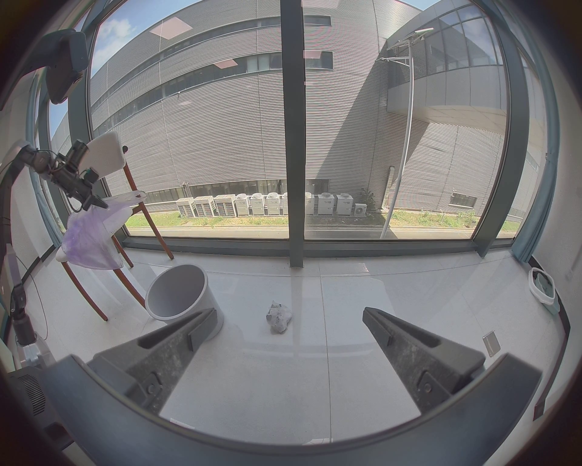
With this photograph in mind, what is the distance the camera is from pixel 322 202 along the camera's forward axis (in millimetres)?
786

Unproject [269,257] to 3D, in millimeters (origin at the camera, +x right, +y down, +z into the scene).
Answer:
(-109, 130, 864)

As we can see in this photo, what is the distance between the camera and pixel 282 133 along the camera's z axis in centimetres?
60.0

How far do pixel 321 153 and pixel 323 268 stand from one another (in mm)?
551

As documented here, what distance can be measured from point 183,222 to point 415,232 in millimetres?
1489

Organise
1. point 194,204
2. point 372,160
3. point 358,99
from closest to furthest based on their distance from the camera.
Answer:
point 358,99, point 372,160, point 194,204

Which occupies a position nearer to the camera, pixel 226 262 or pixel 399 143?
pixel 399 143

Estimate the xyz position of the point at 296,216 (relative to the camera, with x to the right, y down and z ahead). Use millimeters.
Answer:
(28, -70, 626)

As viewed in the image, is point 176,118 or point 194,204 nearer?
point 176,118

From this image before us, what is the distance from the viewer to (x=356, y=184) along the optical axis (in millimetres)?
720

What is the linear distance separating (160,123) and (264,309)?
104.6 cm

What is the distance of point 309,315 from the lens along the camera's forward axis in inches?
22.88

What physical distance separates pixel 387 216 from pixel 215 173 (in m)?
0.947

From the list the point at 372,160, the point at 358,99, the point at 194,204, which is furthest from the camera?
the point at 194,204

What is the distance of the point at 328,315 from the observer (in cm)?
57.5

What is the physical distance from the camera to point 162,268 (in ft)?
2.566

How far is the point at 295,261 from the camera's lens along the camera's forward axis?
0.771 metres

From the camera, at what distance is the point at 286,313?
0.558m

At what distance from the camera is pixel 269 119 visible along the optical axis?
570 millimetres

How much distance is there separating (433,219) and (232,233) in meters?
1.258

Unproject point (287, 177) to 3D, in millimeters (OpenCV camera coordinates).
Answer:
(-7, -201, 542)

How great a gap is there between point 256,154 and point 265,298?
2.104 ft

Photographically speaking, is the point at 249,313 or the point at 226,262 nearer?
the point at 249,313
